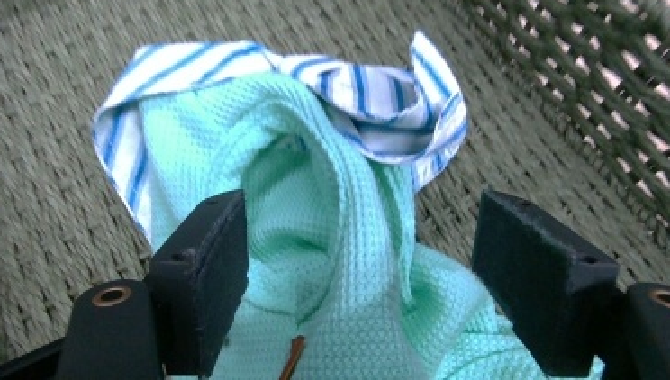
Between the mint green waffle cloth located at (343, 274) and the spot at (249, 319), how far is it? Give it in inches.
About 1.7 inches.
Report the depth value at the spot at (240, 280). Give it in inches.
About 3.6 inches.
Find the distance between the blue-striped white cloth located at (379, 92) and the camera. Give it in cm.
About 13.7 centimetres.
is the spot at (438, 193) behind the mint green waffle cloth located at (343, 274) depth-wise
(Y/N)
Y.
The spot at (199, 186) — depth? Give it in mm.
About 139 millimetres.
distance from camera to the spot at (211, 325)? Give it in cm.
About 7.3 centimetres.
